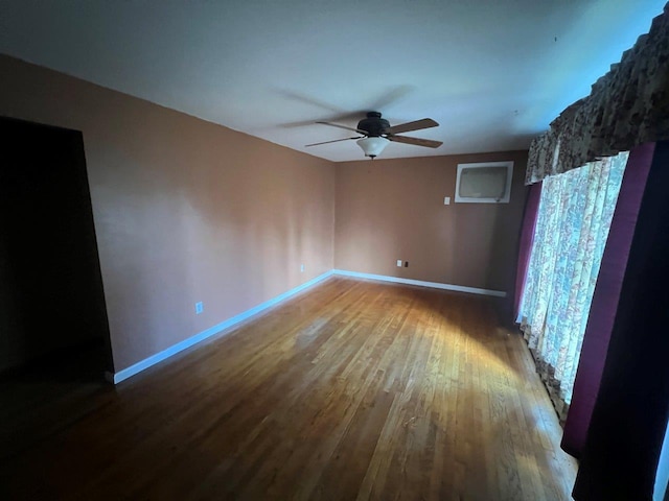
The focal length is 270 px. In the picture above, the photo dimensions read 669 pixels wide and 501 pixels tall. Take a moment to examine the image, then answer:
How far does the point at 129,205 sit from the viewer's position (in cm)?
217

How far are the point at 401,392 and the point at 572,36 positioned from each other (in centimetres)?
243

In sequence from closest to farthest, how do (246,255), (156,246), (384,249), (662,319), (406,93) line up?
(662,319), (406,93), (156,246), (246,255), (384,249)

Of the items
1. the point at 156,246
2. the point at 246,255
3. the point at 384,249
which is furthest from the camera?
the point at 384,249

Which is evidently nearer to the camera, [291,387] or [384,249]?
[291,387]

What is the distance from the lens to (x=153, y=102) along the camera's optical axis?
2.25 metres

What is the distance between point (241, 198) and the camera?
3.22 meters

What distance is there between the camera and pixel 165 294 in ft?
8.26

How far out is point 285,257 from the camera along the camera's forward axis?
13.7ft

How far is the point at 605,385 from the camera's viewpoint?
1189mm

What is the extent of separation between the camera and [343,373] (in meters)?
2.41

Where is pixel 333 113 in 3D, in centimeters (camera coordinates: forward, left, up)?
(238, 0, 122)

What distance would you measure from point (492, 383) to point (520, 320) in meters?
1.42

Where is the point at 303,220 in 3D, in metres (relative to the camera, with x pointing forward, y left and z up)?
(4.51, 0.52, 0.50)

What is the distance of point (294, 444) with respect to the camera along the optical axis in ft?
5.54

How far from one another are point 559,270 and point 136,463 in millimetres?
3225

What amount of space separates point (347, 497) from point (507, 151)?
456 cm

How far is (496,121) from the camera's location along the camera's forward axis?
2596 millimetres

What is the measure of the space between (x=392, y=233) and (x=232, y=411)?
391 cm

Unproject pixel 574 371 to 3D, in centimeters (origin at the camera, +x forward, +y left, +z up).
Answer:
(189, -169, -85)

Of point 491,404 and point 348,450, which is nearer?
point 348,450

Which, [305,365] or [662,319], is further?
[305,365]

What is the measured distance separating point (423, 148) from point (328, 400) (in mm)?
3555
